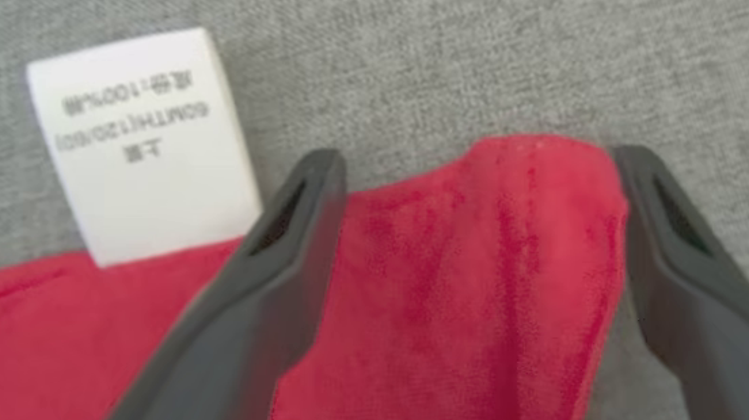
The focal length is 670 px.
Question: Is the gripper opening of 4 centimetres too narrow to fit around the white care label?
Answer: no

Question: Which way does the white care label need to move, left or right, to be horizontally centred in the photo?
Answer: right

